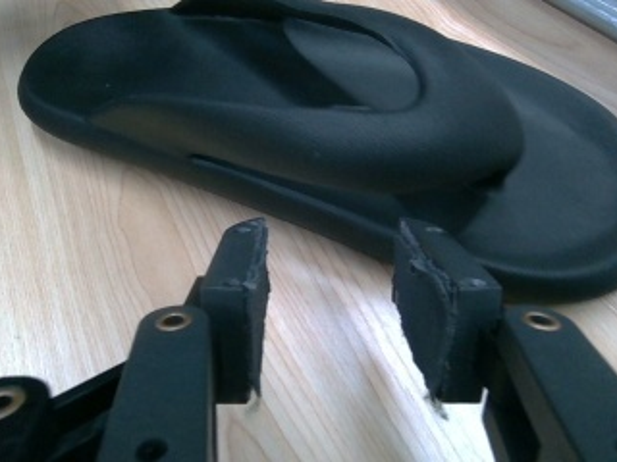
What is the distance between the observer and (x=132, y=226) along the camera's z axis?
7.17 inches

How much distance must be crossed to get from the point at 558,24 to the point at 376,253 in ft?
0.553

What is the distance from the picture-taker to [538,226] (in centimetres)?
14.0

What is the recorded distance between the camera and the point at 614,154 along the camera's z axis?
0.161 meters

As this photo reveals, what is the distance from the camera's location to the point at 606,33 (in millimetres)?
211

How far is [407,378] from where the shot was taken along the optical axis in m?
0.140

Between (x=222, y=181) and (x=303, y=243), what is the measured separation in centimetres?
4.2

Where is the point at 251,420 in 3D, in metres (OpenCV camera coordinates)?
(-0.019, 0.063, 0.138)

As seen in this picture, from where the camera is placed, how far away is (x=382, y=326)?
0.150 m

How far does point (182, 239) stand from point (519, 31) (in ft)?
0.660

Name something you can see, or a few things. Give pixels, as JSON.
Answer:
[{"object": "sandal", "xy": [353, 124]}]

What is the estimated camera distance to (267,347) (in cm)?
15.0

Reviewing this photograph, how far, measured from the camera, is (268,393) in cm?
14.2

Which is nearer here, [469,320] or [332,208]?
[469,320]

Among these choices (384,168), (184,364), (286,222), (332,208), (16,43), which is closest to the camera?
(184,364)

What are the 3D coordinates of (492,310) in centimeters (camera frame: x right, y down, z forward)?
(3.2, 1.4, 7.3)

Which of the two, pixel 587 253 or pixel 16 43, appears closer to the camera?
pixel 587 253

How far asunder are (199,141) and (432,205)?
8.7cm
